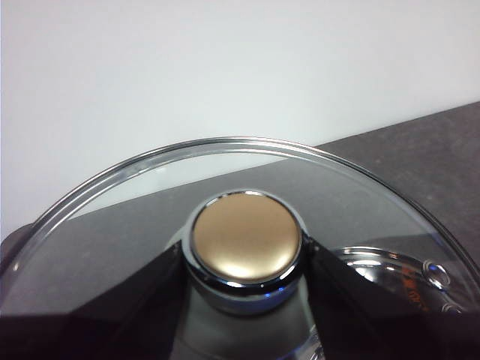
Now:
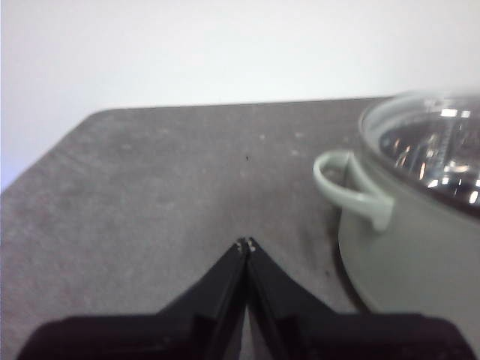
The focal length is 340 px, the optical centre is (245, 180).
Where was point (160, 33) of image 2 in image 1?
[65, 156]
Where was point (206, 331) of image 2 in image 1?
on the gripper
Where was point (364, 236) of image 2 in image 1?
out of view
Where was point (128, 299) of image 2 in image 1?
out of view
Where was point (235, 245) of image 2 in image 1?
on the gripper
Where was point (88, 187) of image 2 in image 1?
out of view
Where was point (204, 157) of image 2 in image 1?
hidden
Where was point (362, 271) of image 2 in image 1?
out of view
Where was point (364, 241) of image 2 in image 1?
out of view
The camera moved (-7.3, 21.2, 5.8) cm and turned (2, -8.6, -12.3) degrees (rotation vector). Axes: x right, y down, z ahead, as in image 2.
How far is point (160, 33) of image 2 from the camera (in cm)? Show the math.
Same point in image 1: (65, 156)
Lens distortion: small
With the camera's turn undone = (65, 156) rotated by (-2, 8.6, 12.3) degrees = (133, 139)
Parallax in y = 139 − 33 = 106 px
Pixels from centre = 139 − 180 = -41 px
Depth = (focal length × move down − pixels from centre × move ahead) ÷ parallax = (340 × 21.2 − (-41) × 5.8) ÷ 106 = (7208 − (-237.8)) ÷ 106 = 7445.8 ÷ 106 = 70.2 cm
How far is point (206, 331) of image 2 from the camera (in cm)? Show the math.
Same point in image 1: it moves with the camera, so can't triangulate
Estimated depth ≈ 6.6 cm
